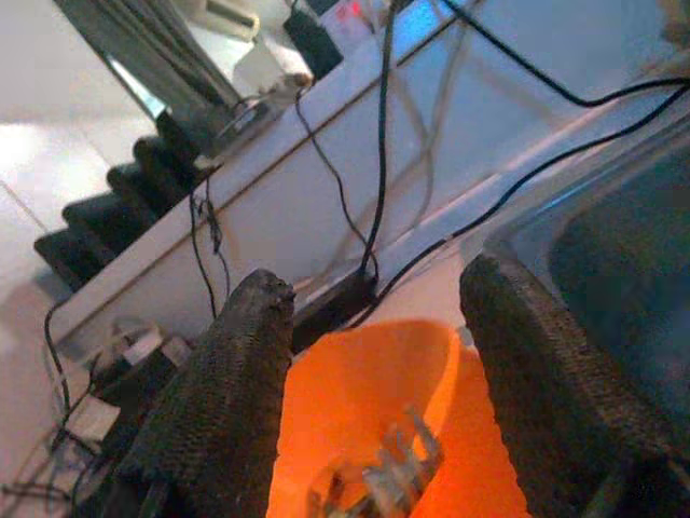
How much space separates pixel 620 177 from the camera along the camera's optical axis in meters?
0.384

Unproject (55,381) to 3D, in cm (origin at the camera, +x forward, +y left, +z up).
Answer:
(63.3, 43.2, -17.8)

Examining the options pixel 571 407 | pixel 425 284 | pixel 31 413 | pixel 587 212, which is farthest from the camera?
pixel 31 413

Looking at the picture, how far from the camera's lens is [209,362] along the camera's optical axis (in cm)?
7.0

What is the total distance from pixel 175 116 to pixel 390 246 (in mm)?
330

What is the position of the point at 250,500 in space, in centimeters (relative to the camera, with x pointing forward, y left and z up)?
(6.9, 1.6, -3.8)

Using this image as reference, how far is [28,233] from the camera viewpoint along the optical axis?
2.367 feet

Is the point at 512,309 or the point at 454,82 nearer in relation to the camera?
the point at 512,309

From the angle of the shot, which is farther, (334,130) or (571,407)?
(334,130)

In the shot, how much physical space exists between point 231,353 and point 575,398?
0.053 m

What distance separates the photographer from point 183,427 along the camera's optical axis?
61 millimetres

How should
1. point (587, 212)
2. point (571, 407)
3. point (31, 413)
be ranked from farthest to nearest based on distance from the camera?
point (31, 413)
point (587, 212)
point (571, 407)

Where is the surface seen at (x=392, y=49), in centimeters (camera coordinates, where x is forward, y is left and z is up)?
(43.3, -4.3, 21.1)

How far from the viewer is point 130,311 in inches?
25.22

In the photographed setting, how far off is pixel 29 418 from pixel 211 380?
700 mm

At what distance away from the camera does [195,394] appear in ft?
0.212

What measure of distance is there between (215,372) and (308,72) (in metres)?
0.541

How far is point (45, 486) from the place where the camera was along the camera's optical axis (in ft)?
1.886

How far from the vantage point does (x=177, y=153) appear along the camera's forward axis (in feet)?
1.936

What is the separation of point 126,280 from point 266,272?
58.0 cm

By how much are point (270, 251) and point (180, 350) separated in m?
0.189

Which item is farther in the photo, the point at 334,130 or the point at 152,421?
the point at 334,130

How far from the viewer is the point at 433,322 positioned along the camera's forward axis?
0.719 feet
